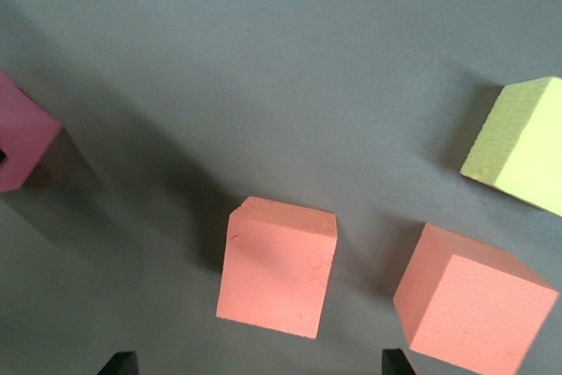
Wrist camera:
Question: If the orange foam block near (x=279, y=243) stays put, which way does the yellow block near (x=550, y=147) go to reach it, right or left?
Answer: left

Question: Say whether the orange foam block near (x=279, y=243) appears up or down from the yellow block near (x=550, y=147) in the image.
Answer: down

Question: Is it true that advancing the gripper 3 cm would make its fingertips undershoot the yellow block near (x=550, y=147)?
Answer: yes

